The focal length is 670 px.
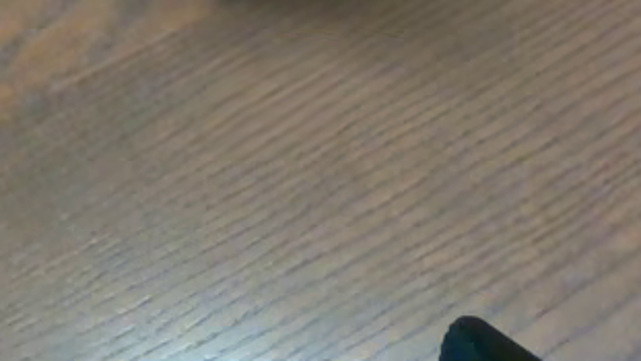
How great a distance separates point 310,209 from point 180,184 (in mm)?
44

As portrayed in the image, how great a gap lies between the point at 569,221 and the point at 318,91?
0.086 m

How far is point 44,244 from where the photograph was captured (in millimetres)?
220

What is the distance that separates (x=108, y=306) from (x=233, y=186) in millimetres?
59

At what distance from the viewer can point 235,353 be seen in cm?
22.3

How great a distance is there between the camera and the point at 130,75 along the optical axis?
21.8cm

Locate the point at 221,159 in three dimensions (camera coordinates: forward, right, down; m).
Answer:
(0.220, -0.033, -0.007)

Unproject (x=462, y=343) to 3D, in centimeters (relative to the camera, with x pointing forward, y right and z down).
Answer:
(9.7, 1.9, 2.2)

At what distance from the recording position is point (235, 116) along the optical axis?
0.220 meters

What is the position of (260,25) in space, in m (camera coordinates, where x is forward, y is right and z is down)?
(0.219, -0.020, -0.051)

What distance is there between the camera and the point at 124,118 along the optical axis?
0.219 meters

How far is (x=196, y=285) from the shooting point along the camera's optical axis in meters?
0.222

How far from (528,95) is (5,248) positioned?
0.591 ft

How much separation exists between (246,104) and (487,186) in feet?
0.263

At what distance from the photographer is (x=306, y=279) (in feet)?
0.729

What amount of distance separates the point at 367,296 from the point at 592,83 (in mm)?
95

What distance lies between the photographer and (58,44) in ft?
0.714

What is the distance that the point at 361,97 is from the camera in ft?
0.722
